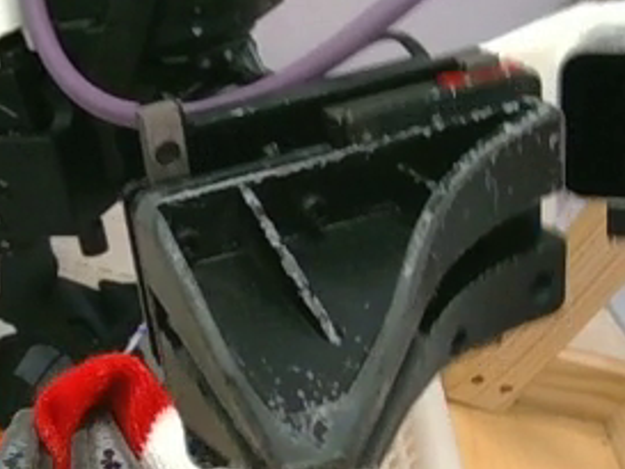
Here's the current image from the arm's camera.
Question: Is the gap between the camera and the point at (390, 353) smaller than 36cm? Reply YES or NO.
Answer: YES

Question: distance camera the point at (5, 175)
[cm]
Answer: 32.0

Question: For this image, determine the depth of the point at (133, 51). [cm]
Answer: 29.4

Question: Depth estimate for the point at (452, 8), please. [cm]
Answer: 95.4

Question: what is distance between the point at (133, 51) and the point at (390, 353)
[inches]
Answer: 5.8

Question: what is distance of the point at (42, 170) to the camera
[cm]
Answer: 31.3

